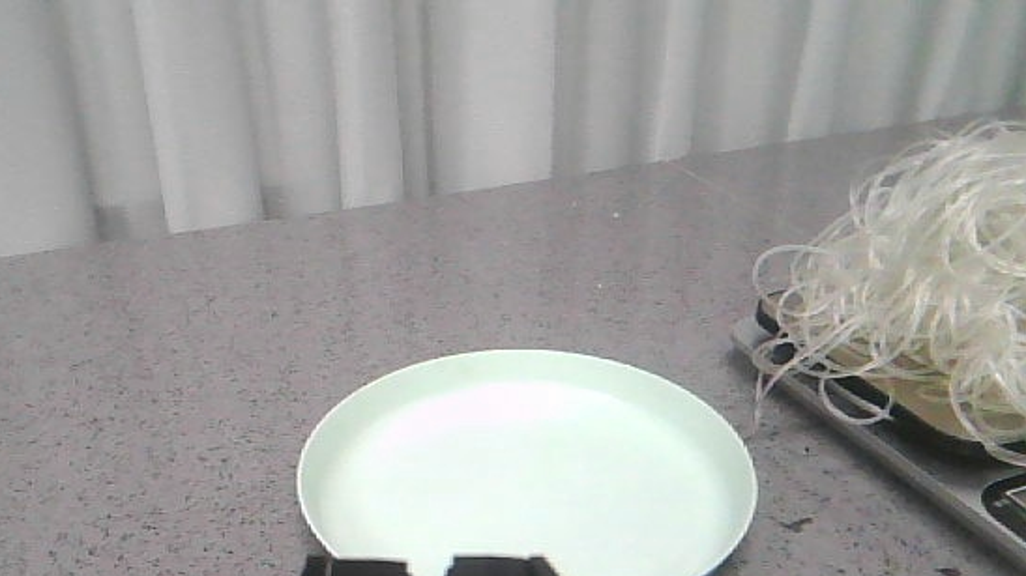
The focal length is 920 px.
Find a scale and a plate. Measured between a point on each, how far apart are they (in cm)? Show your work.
Scale: pixel (980, 490), depth ≈ 34.5 cm
Plate: pixel (585, 462), depth ≈ 39.8 cm
Difference in the image plane ≈ 13.8 cm
Depth difference = 39.8 - 34.5 = 5.3 cm
Total distance = √(difference in the image plane² + depth difference²) = √(13.8² + 5.3²) = 14.8 cm
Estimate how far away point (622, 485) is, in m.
0.38
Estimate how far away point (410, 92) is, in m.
0.69
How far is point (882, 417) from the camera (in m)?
0.38
